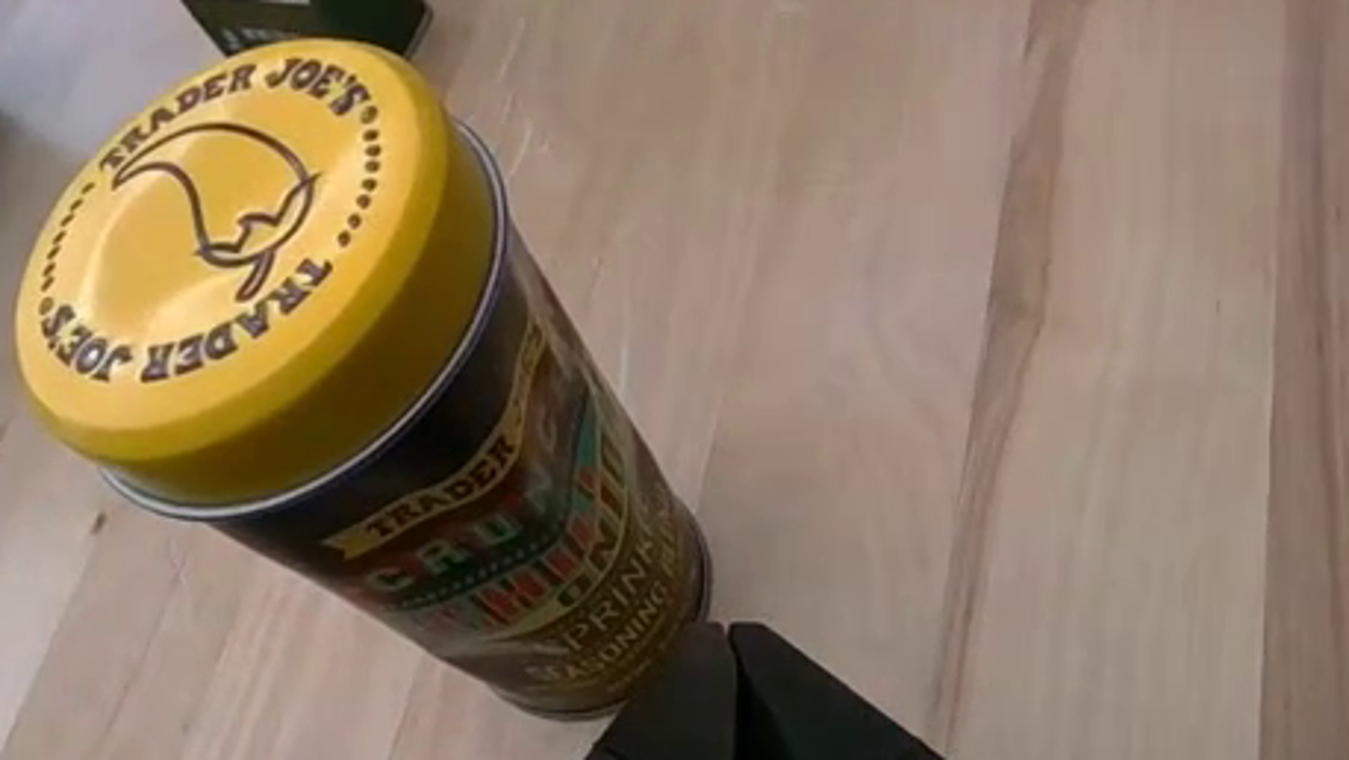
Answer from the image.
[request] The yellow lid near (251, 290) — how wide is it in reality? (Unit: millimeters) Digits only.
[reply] 44
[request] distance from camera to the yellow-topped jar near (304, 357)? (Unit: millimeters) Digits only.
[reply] 78
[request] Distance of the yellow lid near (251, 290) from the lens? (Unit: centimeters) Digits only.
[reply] 8.2
